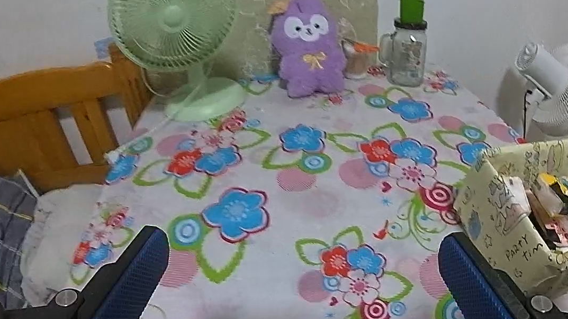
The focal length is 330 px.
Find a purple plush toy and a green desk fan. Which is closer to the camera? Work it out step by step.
Purple plush toy: at (309, 46), depth: about 62.7 cm
Green desk fan: at (173, 26), depth: about 45.3 cm
Compare the depths: 45.3 < 62.7
Closer: green desk fan
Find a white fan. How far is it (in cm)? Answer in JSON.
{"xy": [557, 89], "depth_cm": 68.9}
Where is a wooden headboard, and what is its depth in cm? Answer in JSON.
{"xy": [33, 121], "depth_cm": 66.7}
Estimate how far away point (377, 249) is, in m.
0.335
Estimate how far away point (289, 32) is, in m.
0.635
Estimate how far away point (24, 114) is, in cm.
64.9
